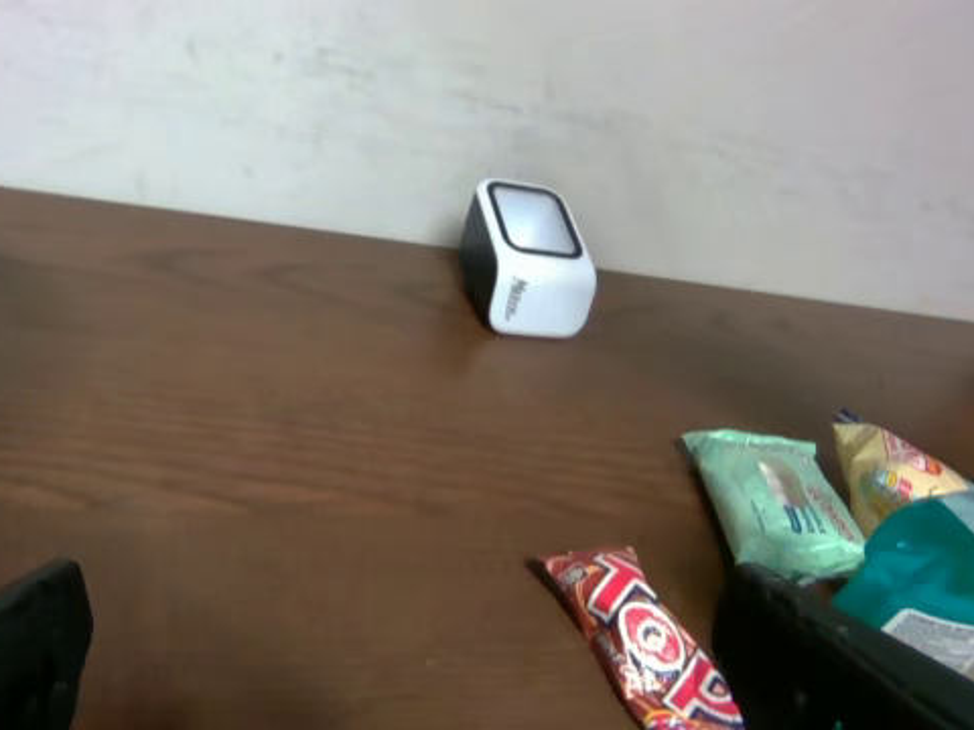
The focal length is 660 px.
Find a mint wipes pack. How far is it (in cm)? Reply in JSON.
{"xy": [778, 497], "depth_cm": 36.2}
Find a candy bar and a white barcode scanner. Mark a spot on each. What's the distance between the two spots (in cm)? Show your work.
Candy bar: pixel (650, 639), depth ≈ 27.6 cm
White barcode scanner: pixel (528, 258), depth ≈ 49.9 cm
Offset in the image plane ≈ 19.7 cm
Depth offset = 49.9 − 27.6 = 22.3 cm
Distance = √(offset in the image plane² + depth offset²) = √(19.7² + 22.3²) = 29.8 cm
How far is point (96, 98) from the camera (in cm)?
51.4
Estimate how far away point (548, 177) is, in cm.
62.2
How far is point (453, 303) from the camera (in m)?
0.544
